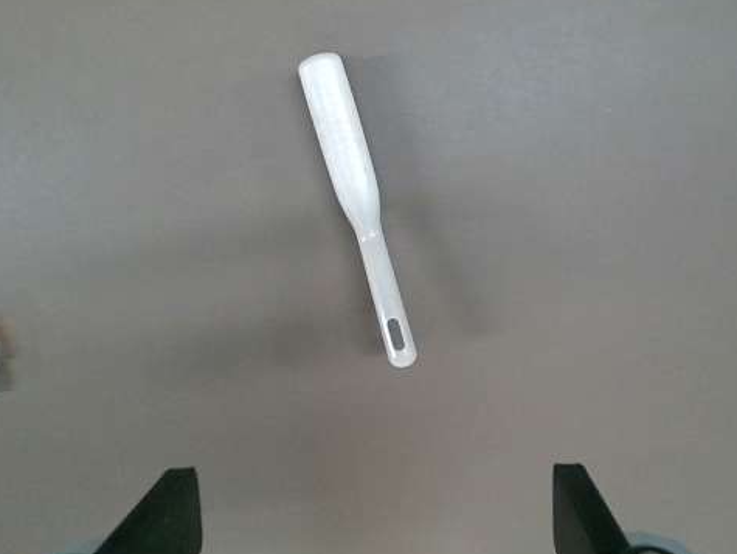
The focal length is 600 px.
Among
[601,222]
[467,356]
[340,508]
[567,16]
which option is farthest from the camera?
[340,508]

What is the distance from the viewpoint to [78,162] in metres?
0.59

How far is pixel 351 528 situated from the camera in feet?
2.13

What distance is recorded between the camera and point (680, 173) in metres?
0.53

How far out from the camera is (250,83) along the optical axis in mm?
554

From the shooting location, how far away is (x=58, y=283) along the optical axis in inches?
24.37

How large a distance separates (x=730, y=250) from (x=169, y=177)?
0.54 meters

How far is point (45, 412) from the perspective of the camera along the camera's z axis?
654mm

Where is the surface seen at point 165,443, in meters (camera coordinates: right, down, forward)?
(-0.210, 0.172, 0.648)

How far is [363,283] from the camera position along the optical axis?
58.6cm

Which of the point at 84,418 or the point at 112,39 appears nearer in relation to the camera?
the point at 112,39

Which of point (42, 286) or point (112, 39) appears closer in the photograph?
point (112, 39)

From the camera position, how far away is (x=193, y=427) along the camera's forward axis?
64.1cm

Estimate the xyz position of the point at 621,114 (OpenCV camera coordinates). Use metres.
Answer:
(0.230, -0.148, 0.524)

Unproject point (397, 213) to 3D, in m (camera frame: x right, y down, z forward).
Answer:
(0.029, -0.061, 0.568)

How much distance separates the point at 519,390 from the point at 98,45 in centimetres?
51.4

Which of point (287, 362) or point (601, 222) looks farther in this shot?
point (287, 362)

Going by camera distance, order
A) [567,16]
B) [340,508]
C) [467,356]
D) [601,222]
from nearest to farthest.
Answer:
[567,16]
[601,222]
[467,356]
[340,508]

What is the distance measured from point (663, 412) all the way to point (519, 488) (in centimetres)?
16.6

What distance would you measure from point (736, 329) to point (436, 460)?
324mm

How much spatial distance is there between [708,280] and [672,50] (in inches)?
8.54

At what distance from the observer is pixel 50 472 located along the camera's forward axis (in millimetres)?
670

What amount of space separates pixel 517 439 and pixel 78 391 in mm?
454
